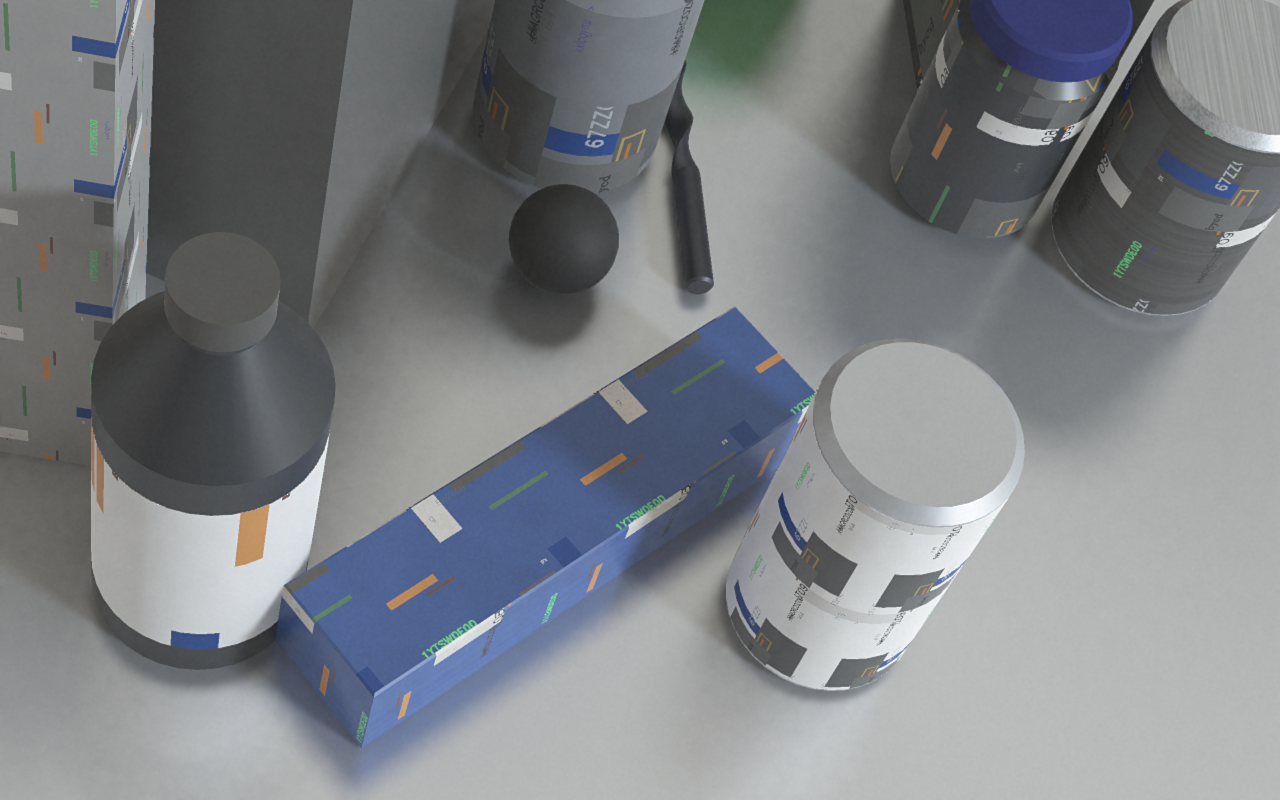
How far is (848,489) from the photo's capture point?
0.660 m

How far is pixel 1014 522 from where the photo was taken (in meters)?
0.809

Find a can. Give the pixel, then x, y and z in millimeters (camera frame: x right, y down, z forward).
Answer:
(1179, 161), at (192, -85, 802)

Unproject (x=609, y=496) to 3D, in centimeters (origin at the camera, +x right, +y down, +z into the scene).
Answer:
(-1.0, 3.1, 73.3)

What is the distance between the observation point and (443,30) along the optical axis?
79.5 centimetres

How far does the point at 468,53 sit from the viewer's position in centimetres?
86.3

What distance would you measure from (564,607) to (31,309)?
19.9 cm

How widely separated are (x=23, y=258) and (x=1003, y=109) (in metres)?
0.353

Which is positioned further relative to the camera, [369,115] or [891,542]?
[369,115]

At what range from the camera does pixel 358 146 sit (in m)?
0.736

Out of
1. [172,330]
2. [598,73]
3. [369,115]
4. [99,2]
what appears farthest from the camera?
[598,73]

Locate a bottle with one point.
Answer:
[206,457]

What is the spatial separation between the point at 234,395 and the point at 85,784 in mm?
155

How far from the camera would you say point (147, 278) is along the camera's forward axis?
0.790 m

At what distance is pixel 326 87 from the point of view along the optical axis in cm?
67.7

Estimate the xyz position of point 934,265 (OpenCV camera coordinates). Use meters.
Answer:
(0.113, -0.052, 0.865)

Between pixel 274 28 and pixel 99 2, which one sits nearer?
pixel 99 2

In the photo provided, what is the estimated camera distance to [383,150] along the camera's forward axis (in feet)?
2.560

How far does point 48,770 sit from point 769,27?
420 millimetres
